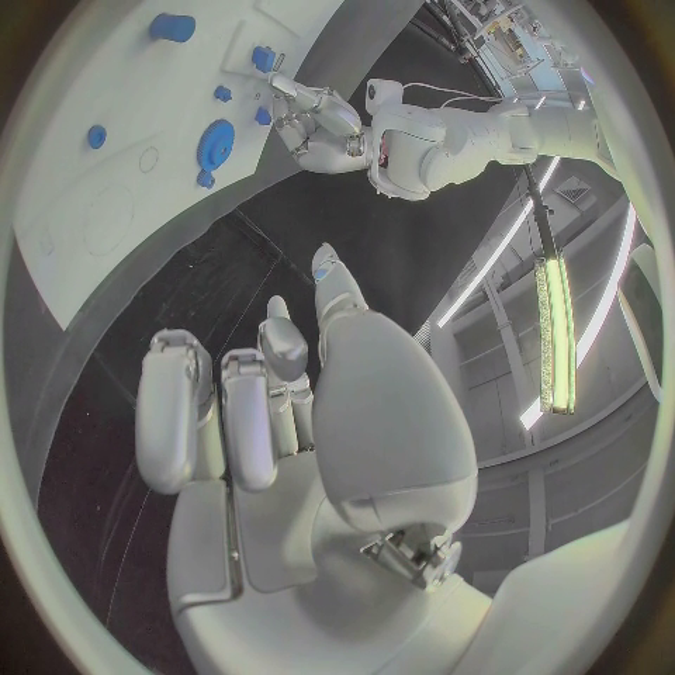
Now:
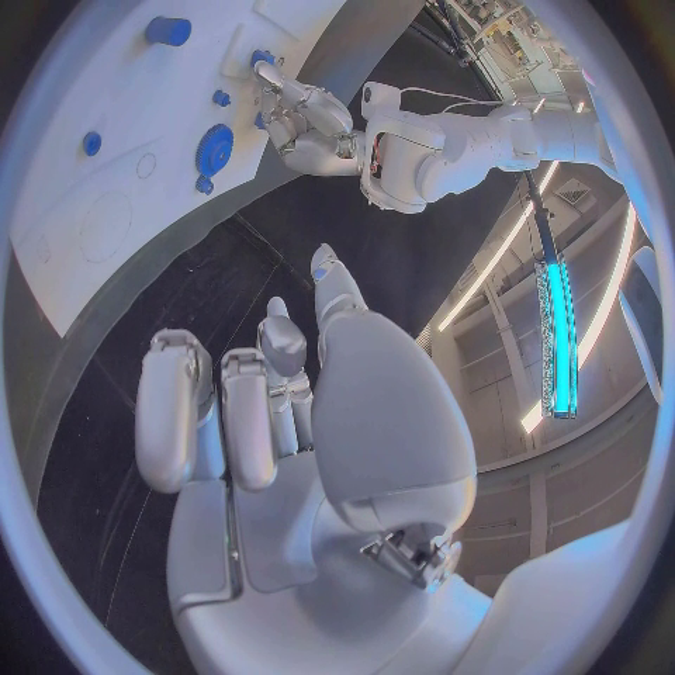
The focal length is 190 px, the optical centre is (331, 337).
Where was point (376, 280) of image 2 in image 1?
[375, 276]
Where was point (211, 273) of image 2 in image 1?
[211, 269]
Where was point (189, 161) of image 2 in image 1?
[190, 155]
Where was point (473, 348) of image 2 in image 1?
[472, 344]
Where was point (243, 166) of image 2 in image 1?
[244, 161]
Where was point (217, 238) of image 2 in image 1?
[217, 234]
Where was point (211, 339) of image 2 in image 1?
[211, 335]
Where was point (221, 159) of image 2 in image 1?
[222, 153]
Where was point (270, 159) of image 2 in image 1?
[270, 154]
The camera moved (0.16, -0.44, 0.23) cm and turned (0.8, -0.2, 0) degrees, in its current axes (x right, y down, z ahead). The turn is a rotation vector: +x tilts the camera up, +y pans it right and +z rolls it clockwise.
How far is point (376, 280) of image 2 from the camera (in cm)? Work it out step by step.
Same point in image 1: (375, 276)
Lens distortion: too large to triangulate
Depth by eye ≈ 116.9 cm
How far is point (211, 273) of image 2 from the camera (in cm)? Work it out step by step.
Same point in image 1: (211, 269)
Lens distortion: too large to triangulate
Depth by eye ≈ 74.2 cm
